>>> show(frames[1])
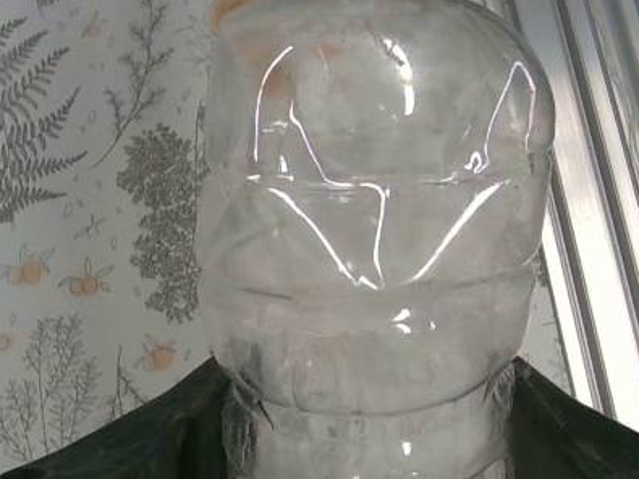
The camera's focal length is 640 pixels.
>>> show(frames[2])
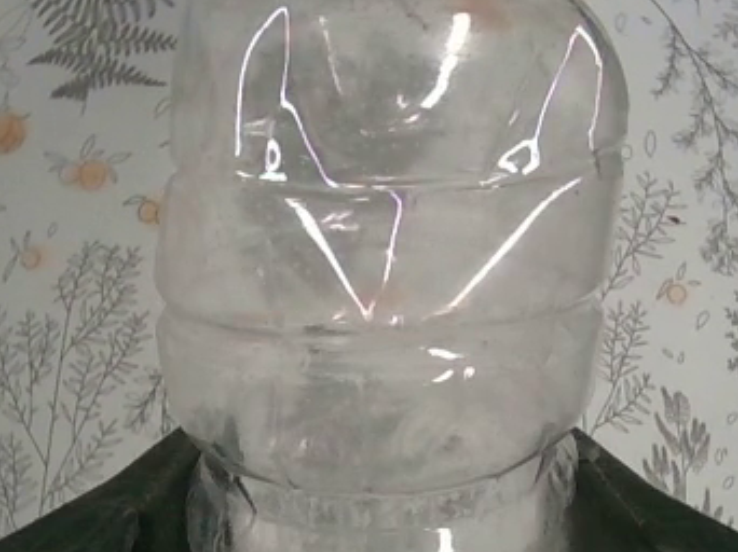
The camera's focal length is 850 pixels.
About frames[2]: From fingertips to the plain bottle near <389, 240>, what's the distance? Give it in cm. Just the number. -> 6
